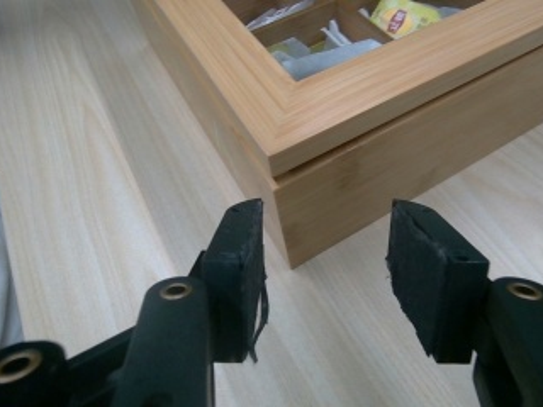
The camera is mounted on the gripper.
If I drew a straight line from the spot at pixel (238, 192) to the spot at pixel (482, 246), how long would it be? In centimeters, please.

13.4

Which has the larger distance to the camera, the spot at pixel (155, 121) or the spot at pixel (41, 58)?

spot at pixel (41, 58)

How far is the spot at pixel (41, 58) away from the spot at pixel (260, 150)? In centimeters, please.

28.6

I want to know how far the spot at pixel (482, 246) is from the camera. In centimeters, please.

18.0

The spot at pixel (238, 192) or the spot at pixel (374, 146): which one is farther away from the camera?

spot at pixel (238, 192)

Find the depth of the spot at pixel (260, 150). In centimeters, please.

11.6

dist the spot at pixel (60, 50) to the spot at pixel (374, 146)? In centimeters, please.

29.5

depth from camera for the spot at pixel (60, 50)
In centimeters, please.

31.3

